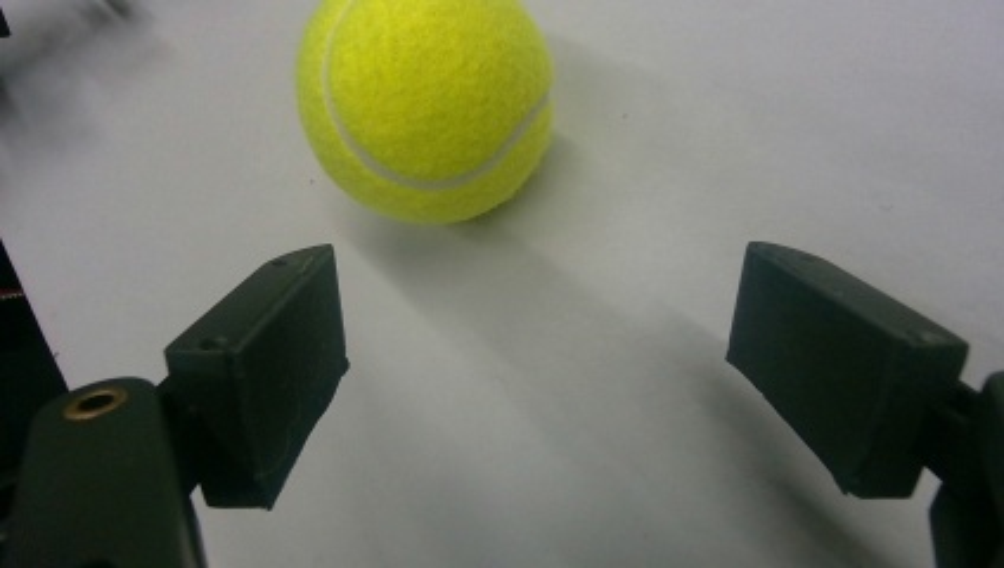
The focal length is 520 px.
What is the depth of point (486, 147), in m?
0.115
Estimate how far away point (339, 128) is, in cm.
11.4
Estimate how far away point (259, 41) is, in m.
0.244
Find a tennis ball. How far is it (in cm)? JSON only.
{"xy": [422, 72], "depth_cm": 10.5}
